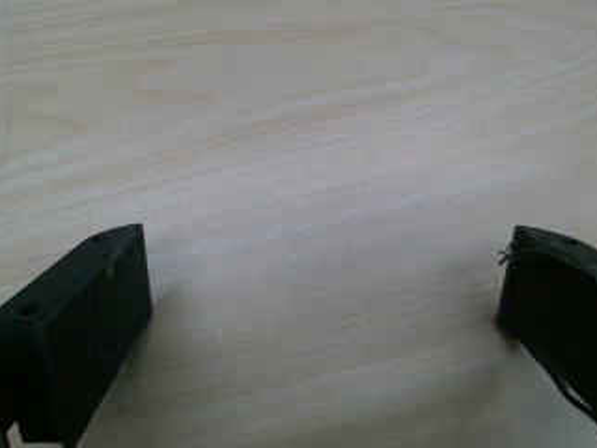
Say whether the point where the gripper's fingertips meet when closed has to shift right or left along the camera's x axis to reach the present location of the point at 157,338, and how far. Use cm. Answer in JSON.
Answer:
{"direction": "left", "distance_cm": 4.2}

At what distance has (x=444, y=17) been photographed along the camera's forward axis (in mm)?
155

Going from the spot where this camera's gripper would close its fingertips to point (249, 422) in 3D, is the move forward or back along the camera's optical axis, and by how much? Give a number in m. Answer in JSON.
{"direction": "back", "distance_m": 0.021}

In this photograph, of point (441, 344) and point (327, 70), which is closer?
point (441, 344)

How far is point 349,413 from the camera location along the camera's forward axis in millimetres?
94

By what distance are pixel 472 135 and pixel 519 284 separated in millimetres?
65

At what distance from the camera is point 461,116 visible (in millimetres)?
133

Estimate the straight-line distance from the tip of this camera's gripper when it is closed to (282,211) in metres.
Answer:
0.016

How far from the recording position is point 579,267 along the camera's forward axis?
6.7 cm

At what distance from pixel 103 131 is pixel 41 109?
0.083 ft

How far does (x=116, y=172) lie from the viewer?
0.122 m

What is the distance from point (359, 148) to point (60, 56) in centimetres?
11.4

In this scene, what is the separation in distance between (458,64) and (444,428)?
0.118 metres

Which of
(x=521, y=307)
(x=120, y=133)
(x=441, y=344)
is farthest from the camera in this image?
(x=120, y=133)

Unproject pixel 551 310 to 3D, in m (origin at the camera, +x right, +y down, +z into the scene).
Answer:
(0.045, 0.015, 0.073)

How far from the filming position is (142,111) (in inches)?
5.27

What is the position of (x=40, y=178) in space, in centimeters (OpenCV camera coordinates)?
(-7.9, -1.4, 12.1)

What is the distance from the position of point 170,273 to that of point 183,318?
13mm

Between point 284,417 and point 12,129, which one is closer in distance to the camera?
point 284,417

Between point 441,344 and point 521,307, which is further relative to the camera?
point 441,344

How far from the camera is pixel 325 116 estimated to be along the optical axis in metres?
0.133

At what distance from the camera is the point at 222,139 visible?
12.9 cm

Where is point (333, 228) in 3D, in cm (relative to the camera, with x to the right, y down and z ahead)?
(1.0, 0.1, 11.5)

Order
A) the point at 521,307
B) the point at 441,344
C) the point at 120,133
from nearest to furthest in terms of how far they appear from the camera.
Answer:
the point at 521,307 → the point at 441,344 → the point at 120,133

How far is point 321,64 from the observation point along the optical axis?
0.471 feet

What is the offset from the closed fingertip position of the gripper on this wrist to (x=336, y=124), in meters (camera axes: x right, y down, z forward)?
(0.005, -0.040, 0.018)

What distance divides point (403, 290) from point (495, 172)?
0.159 ft
